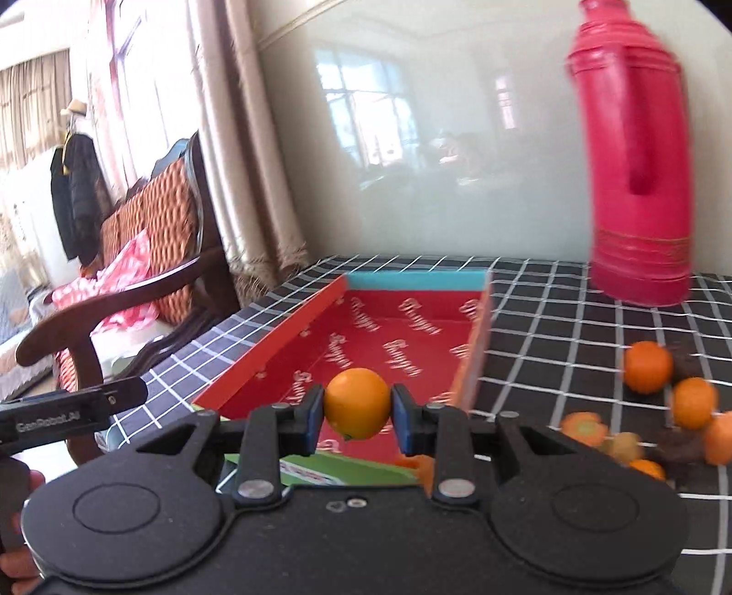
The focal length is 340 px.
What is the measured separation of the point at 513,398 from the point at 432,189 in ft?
1.381

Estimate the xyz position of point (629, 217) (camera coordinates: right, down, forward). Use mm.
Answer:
(289, -99, 267)

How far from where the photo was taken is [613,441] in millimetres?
147

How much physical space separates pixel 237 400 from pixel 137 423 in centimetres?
15.5

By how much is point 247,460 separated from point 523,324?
325mm

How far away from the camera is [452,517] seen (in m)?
0.049

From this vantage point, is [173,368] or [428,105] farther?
[428,105]

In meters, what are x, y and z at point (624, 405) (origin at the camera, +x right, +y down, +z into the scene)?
(0.198, 0.071, 0.188)

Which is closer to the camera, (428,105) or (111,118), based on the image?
(428,105)

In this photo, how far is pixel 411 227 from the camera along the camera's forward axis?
61.1cm

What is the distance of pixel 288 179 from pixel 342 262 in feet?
0.847

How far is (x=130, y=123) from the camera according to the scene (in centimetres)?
137.1

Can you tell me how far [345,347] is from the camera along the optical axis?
358 millimetres

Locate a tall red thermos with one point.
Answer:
(633, 160)

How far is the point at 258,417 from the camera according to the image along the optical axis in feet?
0.284

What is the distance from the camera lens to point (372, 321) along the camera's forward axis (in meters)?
0.398

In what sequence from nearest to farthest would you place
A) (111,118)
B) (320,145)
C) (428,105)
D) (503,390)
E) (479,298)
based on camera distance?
(503,390) < (479,298) < (428,105) < (320,145) < (111,118)

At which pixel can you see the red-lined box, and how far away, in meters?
[403, 338], 0.350 meters

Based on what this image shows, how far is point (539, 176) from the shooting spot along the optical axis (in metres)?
0.433
